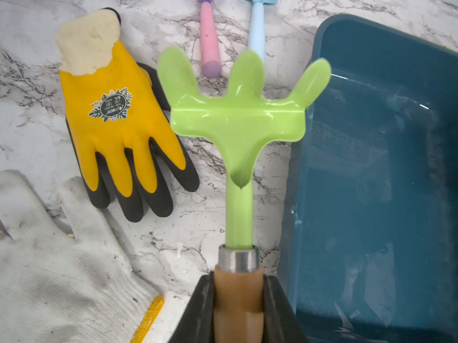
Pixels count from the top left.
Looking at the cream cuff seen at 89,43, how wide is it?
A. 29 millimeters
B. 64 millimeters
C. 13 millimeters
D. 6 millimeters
B
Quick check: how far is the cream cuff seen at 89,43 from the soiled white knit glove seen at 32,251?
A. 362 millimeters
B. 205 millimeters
B
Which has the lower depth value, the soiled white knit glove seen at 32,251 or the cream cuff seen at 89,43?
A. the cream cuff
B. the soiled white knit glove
B
